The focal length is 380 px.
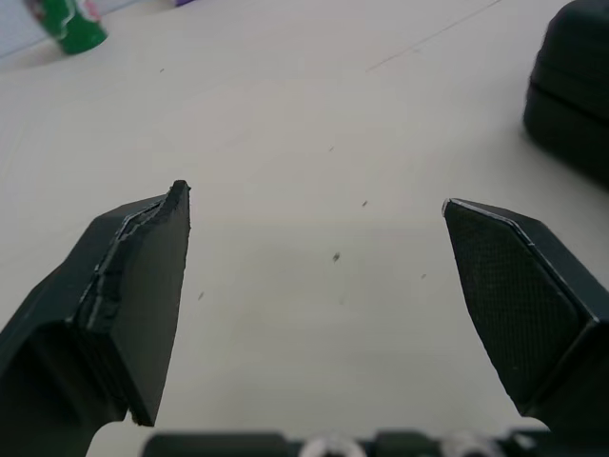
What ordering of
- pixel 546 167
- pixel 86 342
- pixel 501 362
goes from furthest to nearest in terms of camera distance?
pixel 546 167 → pixel 501 362 → pixel 86 342

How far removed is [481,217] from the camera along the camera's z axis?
81 millimetres

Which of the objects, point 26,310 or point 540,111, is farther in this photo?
point 540,111

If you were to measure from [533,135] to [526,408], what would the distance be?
157 millimetres

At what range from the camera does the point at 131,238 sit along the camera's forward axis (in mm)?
65

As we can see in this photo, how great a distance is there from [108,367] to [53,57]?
0.564 meters

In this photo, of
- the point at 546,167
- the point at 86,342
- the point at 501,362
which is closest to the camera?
the point at 86,342

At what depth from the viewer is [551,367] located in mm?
61

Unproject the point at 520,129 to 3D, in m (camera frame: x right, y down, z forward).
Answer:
(0.108, -0.050, 0.187)

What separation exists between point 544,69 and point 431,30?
0.451 feet

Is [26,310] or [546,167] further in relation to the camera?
[546,167]

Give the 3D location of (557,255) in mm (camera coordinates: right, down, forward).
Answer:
(44, 5, 65)

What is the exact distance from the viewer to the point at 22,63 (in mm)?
462

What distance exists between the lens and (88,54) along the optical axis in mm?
463

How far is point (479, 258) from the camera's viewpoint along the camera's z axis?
0.273 ft

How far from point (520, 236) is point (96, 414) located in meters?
0.081

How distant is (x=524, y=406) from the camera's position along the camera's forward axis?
2.70 inches

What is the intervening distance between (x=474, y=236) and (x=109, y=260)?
7.5 centimetres

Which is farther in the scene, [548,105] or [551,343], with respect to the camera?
[548,105]

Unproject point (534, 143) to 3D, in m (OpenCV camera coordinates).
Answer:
(0.110, -0.041, 0.179)

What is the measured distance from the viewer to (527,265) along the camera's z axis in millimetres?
66

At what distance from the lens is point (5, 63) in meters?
0.457
